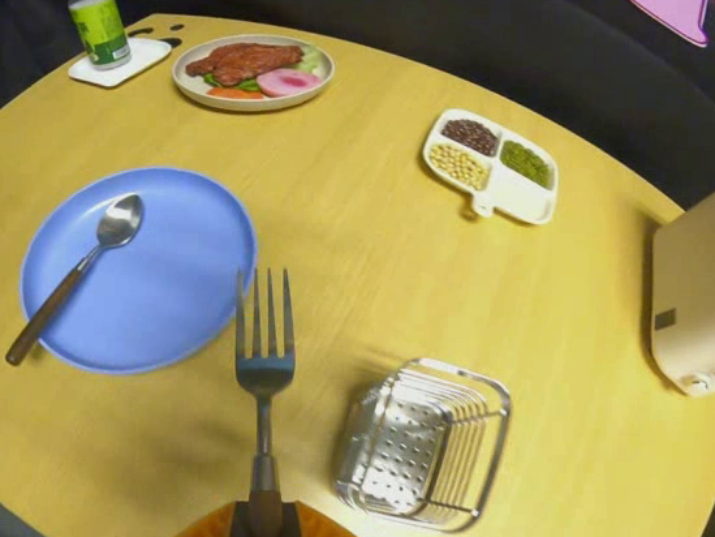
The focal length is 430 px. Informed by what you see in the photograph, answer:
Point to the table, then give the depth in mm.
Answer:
(366, 250), 380 mm

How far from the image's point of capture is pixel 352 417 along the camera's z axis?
0.289 meters

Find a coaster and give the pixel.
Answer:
(119, 64)

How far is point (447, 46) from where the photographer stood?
1.915 feet

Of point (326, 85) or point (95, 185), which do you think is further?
point (326, 85)

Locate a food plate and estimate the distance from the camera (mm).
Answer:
(252, 71), 465 mm

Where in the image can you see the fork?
(263, 360)

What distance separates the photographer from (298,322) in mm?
327

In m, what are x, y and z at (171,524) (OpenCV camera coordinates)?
(-0.121, 0.197, 0.219)

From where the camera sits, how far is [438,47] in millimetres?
592

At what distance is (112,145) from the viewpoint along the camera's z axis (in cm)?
40.5

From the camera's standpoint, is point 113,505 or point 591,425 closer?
point 113,505

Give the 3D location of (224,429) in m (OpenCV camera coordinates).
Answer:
(-0.091, 0.128, 0.267)

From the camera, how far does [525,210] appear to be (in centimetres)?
43.8

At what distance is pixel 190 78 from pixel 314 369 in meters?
0.443

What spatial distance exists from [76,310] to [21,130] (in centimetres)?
35.2

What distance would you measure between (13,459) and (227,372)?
7.65 inches

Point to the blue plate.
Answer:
[163,287]

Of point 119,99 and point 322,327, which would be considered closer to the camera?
point 322,327

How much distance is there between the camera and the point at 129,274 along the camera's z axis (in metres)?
0.316

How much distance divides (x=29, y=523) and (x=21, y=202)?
0.361 meters

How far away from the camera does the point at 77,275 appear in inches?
11.43

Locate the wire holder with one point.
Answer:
[425,443]
